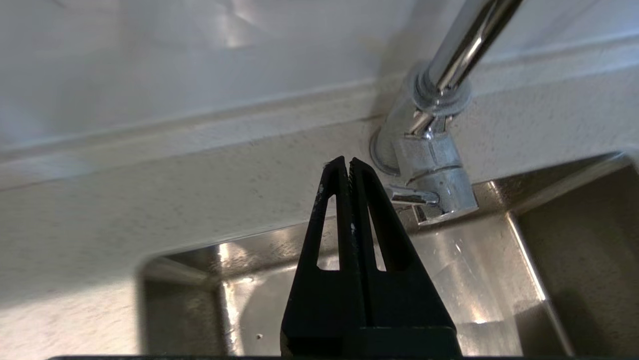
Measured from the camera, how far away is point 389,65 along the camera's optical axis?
27.8cm

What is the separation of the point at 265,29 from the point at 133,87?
100mm

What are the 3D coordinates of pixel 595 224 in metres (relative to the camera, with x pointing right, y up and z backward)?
(0.343, -0.052, -0.408)

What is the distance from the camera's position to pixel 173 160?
309mm

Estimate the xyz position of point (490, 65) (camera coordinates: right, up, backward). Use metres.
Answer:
(0.167, 0.118, -0.323)

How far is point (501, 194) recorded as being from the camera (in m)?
0.416

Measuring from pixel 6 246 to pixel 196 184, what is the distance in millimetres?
160

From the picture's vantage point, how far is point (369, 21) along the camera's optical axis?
0.740 feet

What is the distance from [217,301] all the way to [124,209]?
23.9 cm

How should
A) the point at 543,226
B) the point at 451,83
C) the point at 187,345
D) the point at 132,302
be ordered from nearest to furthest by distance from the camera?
the point at 451,83, the point at 132,302, the point at 187,345, the point at 543,226

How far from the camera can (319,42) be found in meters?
0.231

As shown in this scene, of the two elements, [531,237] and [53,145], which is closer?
[53,145]

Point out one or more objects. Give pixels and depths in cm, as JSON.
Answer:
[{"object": "faucet", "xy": [427, 165], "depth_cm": 24.4}]

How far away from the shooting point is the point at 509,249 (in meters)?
0.529

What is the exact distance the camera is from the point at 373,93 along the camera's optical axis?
305 millimetres

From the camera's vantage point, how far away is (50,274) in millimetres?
265

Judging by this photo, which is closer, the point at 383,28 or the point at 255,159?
the point at 383,28

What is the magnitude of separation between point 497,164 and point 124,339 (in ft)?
1.249
